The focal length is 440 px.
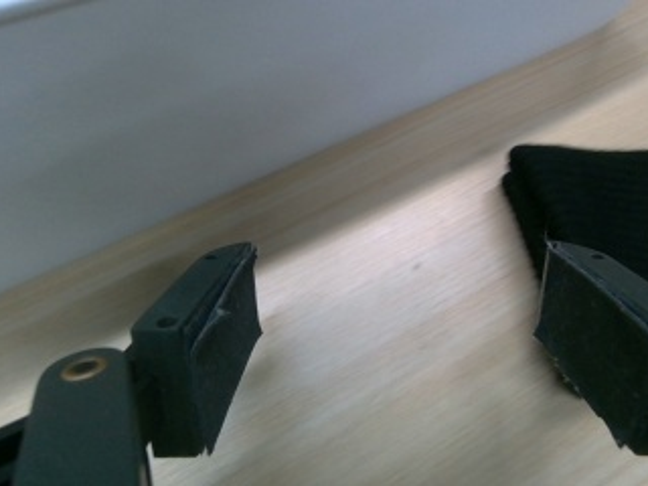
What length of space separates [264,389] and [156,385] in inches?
2.00

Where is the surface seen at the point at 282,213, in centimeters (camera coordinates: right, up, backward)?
(-1.3, 0.9, -13.8)

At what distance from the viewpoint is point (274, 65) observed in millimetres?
100

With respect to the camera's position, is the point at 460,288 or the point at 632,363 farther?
the point at 460,288

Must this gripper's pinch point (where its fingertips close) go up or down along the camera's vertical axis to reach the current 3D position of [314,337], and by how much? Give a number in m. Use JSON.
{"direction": "down", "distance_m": 0.020}

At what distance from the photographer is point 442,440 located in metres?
0.11

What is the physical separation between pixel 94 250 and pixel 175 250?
0.075 ft

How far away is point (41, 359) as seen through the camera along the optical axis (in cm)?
12.0

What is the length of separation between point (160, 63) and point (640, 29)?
0.659 ft

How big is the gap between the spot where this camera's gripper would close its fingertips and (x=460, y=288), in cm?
3.0

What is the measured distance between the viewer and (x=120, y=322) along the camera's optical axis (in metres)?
0.12

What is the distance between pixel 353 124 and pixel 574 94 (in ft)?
0.30

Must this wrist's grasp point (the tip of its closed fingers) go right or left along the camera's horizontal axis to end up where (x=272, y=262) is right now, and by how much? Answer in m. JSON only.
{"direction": "left", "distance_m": 0.034}

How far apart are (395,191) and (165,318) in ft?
0.30

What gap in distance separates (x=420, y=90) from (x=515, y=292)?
72 mm

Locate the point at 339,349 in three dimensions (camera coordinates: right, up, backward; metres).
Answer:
(0.004, -0.029, -0.122)

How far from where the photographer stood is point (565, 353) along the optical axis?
86 millimetres

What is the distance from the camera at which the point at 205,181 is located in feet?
0.42

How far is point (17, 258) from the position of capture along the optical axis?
11.8 centimetres

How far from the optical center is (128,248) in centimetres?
13.4

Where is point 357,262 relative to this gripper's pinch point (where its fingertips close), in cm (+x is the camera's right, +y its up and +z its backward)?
(-0.8, 0.1, -2.1)

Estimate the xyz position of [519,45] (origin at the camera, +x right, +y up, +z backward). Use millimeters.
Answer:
(69, 70, -150)

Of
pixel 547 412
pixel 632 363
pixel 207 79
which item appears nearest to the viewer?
pixel 632 363

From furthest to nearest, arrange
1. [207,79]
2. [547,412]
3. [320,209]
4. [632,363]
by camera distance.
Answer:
1. [320,209]
2. [547,412]
3. [207,79]
4. [632,363]

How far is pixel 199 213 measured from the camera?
0.14m

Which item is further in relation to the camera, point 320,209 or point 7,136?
point 320,209
